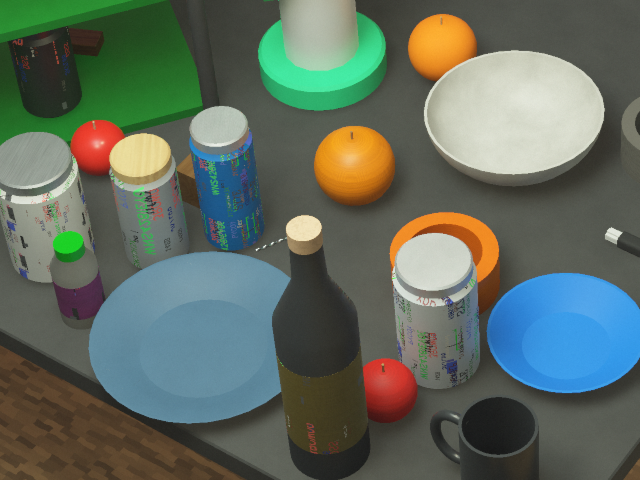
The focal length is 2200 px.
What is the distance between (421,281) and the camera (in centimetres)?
200.9

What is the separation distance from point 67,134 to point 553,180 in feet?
1.730

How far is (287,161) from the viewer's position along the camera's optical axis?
2339mm

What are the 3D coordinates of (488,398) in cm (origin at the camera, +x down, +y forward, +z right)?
(14.2, 196.9, 15.1)

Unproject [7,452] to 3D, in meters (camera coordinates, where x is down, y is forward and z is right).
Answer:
(0.281, 2.903, -0.413)

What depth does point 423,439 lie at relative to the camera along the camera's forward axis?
2.067 m

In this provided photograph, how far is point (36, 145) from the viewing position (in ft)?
7.156

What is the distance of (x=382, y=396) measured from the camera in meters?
2.045

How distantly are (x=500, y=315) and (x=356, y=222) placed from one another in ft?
0.691

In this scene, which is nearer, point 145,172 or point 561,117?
point 145,172

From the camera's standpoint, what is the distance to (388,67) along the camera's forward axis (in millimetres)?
2429

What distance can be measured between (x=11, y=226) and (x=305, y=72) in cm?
38.8

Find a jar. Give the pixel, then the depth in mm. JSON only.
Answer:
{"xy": [148, 199], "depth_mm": 2162}

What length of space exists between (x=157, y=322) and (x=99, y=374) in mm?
97

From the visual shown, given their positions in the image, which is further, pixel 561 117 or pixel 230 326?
pixel 561 117

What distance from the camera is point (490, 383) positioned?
6.915 ft

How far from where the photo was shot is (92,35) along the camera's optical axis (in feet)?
8.081

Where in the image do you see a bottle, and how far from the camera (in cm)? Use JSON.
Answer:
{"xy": [319, 363], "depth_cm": 192.0}

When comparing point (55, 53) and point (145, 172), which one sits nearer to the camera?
point (145, 172)
